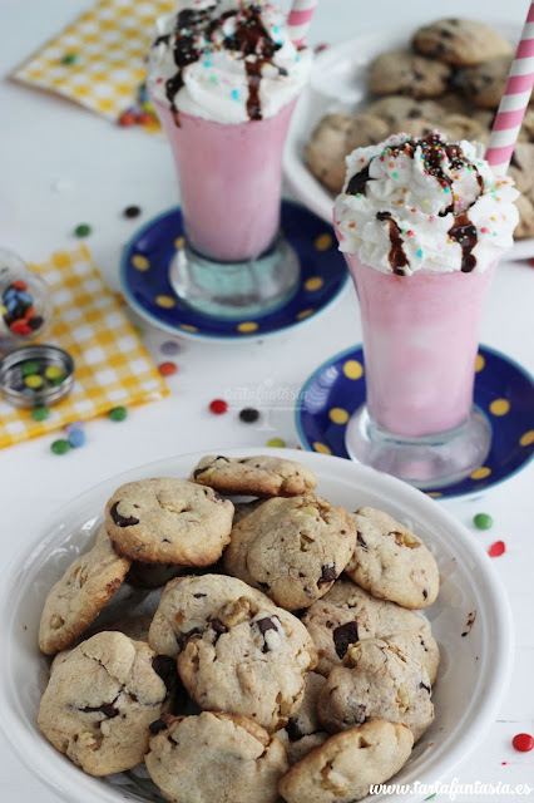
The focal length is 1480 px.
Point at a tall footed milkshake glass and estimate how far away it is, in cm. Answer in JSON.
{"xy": [423, 300], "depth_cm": 76.6}
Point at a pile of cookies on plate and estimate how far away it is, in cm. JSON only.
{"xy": [242, 640], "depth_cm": 62.5}
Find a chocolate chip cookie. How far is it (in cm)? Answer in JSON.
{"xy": [214, 759], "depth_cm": 60.1}
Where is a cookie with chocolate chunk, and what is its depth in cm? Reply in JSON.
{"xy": [250, 663], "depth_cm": 62.1}
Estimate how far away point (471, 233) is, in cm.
73.4
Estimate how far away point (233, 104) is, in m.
0.872
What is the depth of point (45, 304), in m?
0.963
